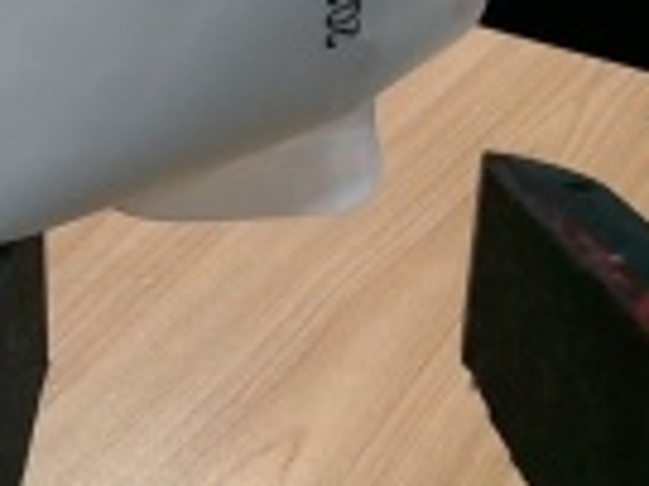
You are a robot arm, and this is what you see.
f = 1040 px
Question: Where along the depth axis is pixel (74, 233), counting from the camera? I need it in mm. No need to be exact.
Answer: 277

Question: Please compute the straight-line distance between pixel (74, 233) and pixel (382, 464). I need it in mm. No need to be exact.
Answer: 106

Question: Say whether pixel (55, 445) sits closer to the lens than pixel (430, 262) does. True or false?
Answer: true

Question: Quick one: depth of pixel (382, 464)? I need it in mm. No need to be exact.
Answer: 227

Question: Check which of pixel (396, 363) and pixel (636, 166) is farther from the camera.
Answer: pixel (636, 166)

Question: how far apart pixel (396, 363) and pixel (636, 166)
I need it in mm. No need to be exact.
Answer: 126

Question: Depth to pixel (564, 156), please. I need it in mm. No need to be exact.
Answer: 336

